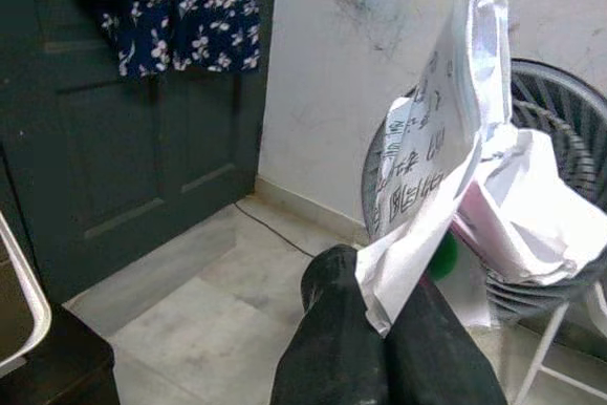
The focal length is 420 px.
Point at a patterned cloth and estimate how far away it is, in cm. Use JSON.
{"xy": [154, 36], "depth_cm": 85.5}
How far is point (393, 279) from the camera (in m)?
0.064
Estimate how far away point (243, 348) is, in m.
1.002
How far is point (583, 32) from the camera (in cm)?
92.0
